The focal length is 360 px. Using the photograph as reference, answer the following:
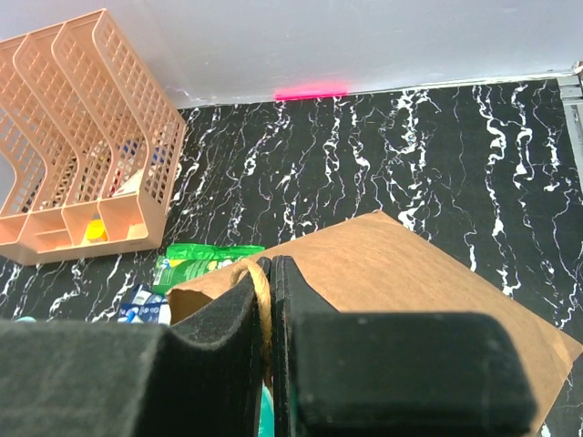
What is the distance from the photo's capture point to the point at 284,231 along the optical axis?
60.0 centimetres

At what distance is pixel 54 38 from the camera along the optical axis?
62.8cm

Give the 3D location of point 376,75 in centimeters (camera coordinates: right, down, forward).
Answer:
(16.6, -28.8, 70.0)

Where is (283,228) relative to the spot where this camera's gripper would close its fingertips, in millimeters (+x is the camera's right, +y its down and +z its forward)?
(-6, -7, 455)

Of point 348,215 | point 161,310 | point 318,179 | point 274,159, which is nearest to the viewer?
point 161,310

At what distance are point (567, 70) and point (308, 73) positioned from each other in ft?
1.512

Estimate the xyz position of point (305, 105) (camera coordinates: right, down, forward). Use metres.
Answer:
(0.028, -0.243, 0.743)

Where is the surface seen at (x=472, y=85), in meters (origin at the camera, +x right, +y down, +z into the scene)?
(0.330, -0.251, 0.650)

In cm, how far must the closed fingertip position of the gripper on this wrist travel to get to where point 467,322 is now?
11.8

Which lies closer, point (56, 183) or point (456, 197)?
point (456, 197)

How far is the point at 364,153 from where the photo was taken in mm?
638

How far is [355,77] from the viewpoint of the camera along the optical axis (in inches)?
28.17

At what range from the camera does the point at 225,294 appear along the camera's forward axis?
0.103 meters

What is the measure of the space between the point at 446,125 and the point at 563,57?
22.5 centimetres

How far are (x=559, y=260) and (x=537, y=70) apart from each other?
36.7 cm

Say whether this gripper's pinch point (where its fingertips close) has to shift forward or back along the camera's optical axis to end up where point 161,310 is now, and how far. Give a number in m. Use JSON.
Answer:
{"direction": "forward", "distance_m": 0.359}

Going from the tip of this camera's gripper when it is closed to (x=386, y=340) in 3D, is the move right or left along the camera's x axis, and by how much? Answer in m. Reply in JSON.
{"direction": "right", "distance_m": 0.017}

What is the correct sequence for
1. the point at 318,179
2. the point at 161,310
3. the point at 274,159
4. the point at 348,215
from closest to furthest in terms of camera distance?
the point at 161,310 → the point at 348,215 → the point at 318,179 → the point at 274,159

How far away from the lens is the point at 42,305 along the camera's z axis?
663 millimetres

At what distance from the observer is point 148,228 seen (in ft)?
2.056

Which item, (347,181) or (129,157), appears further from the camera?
(129,157)

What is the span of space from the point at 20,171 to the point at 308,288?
2.795 ft

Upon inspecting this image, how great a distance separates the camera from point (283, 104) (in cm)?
76.4

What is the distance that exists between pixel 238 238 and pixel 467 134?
1.401 ft

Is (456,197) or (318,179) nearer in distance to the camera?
(456,197)

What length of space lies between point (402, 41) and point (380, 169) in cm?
24.1

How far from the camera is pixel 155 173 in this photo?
26.75 inches
